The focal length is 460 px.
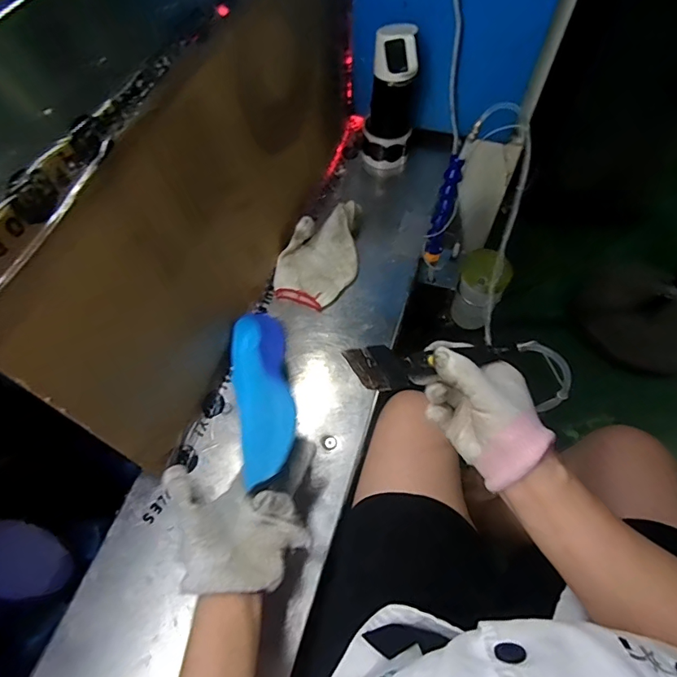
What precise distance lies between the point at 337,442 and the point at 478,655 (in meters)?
0.304

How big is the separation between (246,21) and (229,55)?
0.171 ft

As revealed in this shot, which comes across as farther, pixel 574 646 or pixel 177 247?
pixel 177 247

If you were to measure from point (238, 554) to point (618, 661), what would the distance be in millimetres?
295

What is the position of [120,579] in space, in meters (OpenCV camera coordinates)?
(-0.225, 0.250, 0.472)

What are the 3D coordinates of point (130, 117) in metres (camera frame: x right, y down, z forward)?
(-0.160, -0.170, 0.350)

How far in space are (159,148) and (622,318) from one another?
1.354 metres

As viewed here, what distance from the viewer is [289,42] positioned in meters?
0.545

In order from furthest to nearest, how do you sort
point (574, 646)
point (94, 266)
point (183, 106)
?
point (183, 106)
point (94, 266)
point (574, 646)

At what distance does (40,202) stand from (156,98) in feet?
0.461

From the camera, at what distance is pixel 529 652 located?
0.847 feet

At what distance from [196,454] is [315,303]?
248 mm

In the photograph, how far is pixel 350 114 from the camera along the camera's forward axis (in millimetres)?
803

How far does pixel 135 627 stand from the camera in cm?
45.6

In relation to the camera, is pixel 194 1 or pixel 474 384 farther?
pixel 194 1

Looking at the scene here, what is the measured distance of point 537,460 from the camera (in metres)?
0.329

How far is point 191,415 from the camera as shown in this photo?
534 millimetres

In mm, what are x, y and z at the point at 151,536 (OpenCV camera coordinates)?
(-202, 214, 494)

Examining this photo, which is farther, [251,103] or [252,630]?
[251,103]

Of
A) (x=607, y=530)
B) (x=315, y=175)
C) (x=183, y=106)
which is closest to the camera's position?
(x=607, y=530)

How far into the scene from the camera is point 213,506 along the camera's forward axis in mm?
440

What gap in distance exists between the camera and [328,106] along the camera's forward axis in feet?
2.366

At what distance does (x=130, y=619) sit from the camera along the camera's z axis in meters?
0.459
